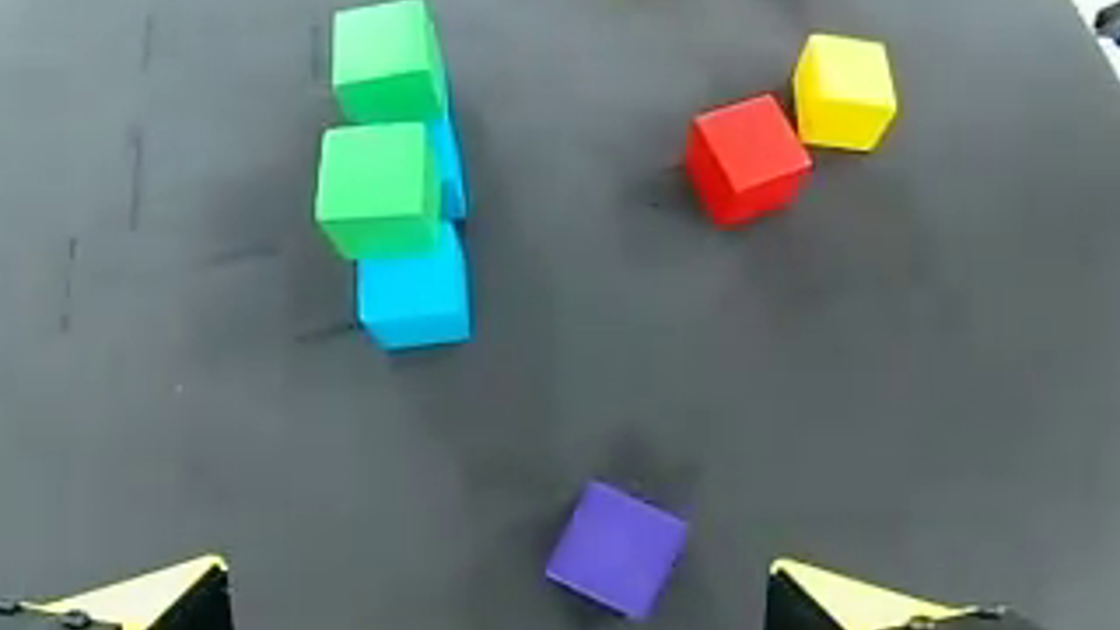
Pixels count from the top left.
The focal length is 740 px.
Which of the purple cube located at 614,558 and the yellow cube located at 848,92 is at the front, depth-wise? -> The purple cube
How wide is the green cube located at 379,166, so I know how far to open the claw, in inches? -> ~1.3 in
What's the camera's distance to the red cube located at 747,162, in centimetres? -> ~22.5 cm
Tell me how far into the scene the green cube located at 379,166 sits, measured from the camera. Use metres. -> ~0.202 m
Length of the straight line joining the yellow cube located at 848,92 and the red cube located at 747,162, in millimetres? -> ~51 mm
